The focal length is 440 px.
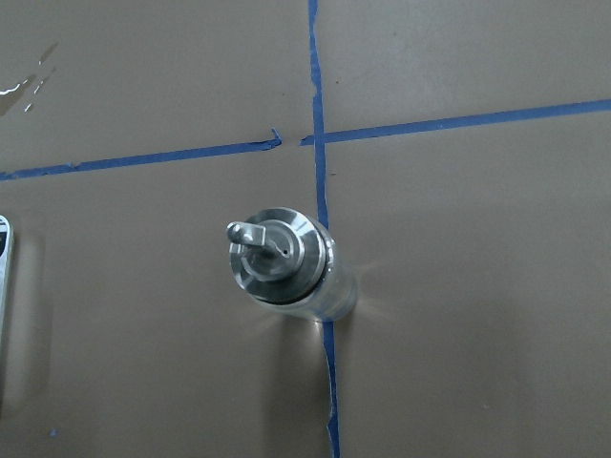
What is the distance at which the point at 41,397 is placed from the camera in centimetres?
41.8

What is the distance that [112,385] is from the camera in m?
0.409

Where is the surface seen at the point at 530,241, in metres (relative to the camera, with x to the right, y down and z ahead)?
(0.190, 0.012, 0.374)

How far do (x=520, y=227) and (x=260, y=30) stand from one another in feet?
1.063

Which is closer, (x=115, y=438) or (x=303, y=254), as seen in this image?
(x=303, y=254)

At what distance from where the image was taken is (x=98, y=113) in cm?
47.7

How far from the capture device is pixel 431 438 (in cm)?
35.4

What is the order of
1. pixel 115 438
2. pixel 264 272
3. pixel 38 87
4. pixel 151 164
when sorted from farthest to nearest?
pixel 38 87 > pixel 151 164 > pixel 115 438 > pixel 264 272

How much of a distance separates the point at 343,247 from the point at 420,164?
104 millimetres

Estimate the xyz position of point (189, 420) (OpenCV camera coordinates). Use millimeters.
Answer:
(-103, 170, 390)

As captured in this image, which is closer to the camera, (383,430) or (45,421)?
(383,430)

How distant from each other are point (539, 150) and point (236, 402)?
34.7 cm

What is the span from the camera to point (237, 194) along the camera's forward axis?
429mm

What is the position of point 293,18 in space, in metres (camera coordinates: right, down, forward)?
(-0.014, -0.218, 0.461)

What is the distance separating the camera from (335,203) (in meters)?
0.410

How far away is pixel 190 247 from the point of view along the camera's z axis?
425 millimetres

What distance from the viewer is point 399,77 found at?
42.6 cm

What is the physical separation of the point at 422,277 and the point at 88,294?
0.319m

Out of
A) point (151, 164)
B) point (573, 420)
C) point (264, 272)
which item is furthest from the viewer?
point (151, 164)

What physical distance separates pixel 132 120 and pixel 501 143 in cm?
36.9

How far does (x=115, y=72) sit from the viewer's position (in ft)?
1.590

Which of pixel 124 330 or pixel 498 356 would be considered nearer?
pixel 498 356

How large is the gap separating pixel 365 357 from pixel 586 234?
8.35 inches
